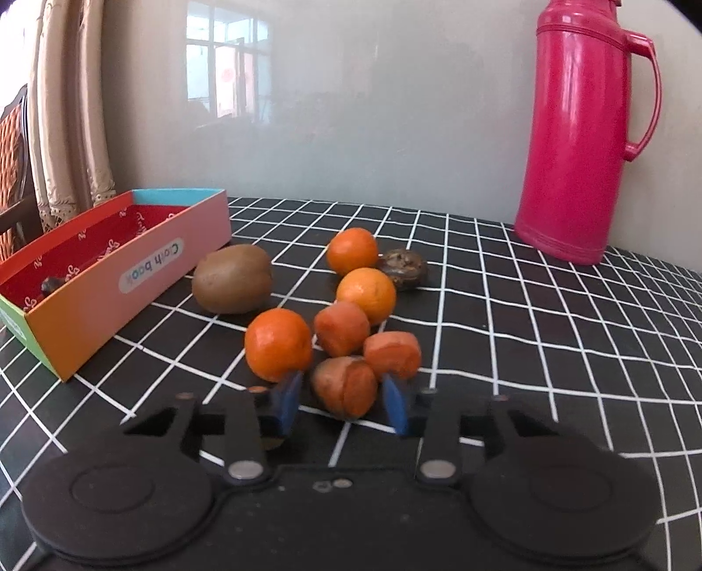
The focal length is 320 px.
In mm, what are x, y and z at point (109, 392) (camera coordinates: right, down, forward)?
(-150, 60, 164)

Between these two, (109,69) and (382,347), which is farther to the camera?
(109,69)

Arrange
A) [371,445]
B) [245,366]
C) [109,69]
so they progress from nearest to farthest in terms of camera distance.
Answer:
[371,445] < [245,366] < [109,69]

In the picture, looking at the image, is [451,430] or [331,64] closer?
[451,430]

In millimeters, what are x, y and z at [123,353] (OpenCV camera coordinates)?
(-159, 40, 194)

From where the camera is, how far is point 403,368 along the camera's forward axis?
0.171 metres

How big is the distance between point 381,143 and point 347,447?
41.8 cm

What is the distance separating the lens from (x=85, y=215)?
29.2 centimetres

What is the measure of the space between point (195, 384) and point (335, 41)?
47.2 cm

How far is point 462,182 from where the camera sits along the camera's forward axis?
43.3 cm

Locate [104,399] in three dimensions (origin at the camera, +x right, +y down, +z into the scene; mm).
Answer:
(-152, 64, 159)

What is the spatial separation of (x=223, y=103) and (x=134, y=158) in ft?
0.898

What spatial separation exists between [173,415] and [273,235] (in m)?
0.308

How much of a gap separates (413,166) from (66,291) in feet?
1.457

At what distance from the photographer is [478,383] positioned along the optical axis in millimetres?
182

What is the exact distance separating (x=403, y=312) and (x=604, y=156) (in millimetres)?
304

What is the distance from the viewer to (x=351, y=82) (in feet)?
1.311

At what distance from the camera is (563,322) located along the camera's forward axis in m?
0.230

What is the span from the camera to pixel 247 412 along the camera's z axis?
0.259ft

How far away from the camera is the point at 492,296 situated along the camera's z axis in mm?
262

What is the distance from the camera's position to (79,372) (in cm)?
17.3

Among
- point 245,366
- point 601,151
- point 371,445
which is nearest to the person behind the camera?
point 371,445

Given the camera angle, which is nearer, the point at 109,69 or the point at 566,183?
the point at 566,183
